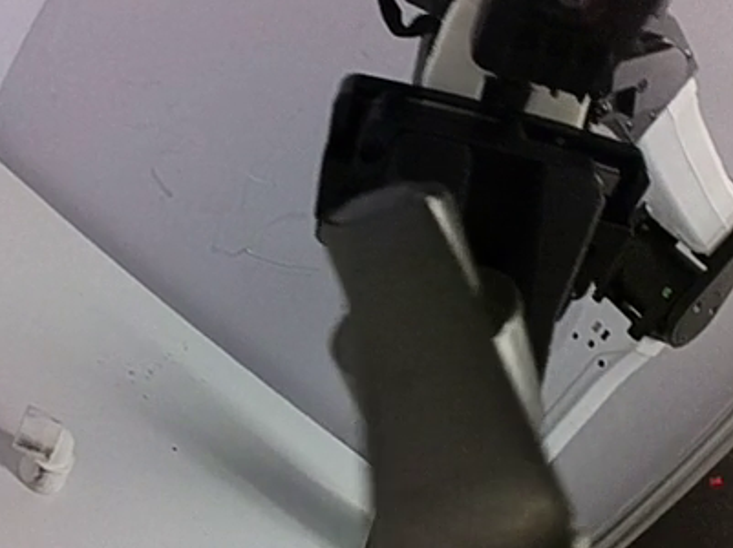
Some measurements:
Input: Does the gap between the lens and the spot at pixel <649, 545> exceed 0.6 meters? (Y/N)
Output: Y
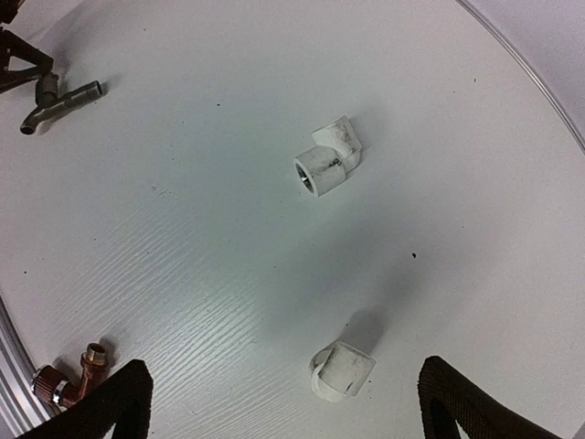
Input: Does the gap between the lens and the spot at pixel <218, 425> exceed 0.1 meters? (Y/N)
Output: Y
